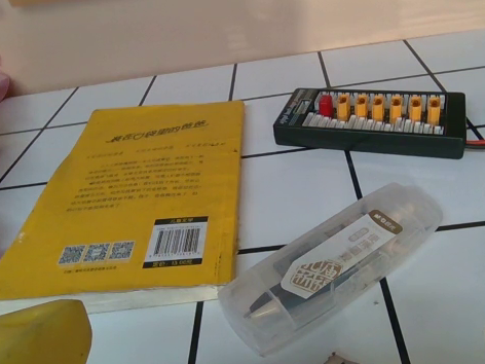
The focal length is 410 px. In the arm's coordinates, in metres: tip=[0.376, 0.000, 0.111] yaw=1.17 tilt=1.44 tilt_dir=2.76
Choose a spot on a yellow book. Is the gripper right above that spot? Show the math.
Yellow book: pixel (133, 185)
Spot straight below the gripper: below the picture
Error right in the picture ≈ -0.117 m
Error up in the picture ≈ 0.177 m
Picture right, in the arm's axes = (cos(yaw), sin(yaw)) = (cos(1.17), sin(1.17)) = (0.390, 0.921)
Picture up, in the arm's axes = (-sin(yaw), cos(yaw)) = (-0.921, 0.390)
Move = error right * picture right + error up * picture up = -0.117 * (0.390, 0.921) + 0.177 * (-0.921, 0.390) = (-0.209, -0.039) m
Goal = tip + move = (0.376, 0.000) + (-0.209, -0.039) = (0.167, -0.039) m
Length of the move = sqrt((-0.209)^2 + (-0.039)^2) = 0.213 m
Lined up (within 0.02 m)? 0.213 >= 0.02, so no
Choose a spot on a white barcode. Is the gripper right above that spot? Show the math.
White barcode: pixel (176, 243)
Spot straight below the gripper: below the picture
Error right in the picture ≈ -0.074 m
Error up in the picture ≈ 0.119 m
Picture right, in the arm's axes = (cos(yaw), sin(yaw)) = (cos(1.17), sin(1.17)) = (0.390, 0.921)
Picture up, in the arm's axes = (-sin(yaw), cos(yaw)) = (-0.921, 0.390)
Move = error right * picture right + error up * picture up = -0.074 * (0.390, 0.921) + 0.119 * (-0.921, 0.390) = (-0.138, -0.022) m
Goal = tip + move = (0.376, 0.000) + (-0.138, -0.022) = (0.238, -0.022) m
Length of the move = sqrt((-0.138)^2 + (-0.022)^2) = 0.140 m
Lined up (within 0.02 m)? 0.140 >= 0.02, so no
